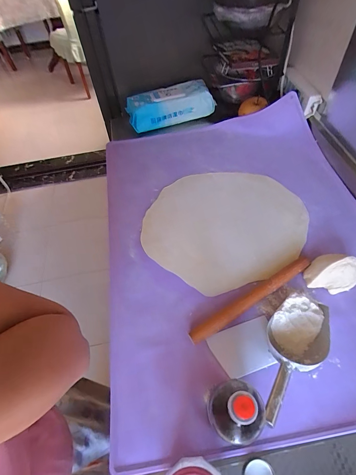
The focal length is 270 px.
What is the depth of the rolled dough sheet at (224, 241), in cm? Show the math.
Edges: (139, 235), (307, 234)
True size ≈ 39.6 cm
Size in the image = √((307 - 139)² + (235 - 234)²) = 168 px
Depth = focal length × true size / size in the image = 270 × 39.6 / 168 = 63.6 cm
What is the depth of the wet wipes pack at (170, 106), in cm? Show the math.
Edges: (129, 117), (212, 96)
True size ≈ 27.1 cm
Size in the image = √((212 - 129)² + (117 - 96)²) = 86 px
Depth = focal length × true size / size in the image = 270 × 27.1 / 86 = 85.1 cm
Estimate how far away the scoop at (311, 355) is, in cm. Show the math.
Edges: (303, 294), (271, 427)
True size ≈ 22.6 cm
Size in the image = √((303 - 271)² + (427 - 294)²) = 137 px
Depth = focal length × true size / size in the image = 270 × 22.6 / 137 = 44.5 cm
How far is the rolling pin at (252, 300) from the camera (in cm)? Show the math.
Edges: (190, 338), (309, 261)
True size ≈ 27.2 cm
Size in the image = √((309 - 190)² + (338 - 261)²) = 142 px
Depth = focal length × true size / size in the image = 270 × 27.2 / 142 = 51.7 cm
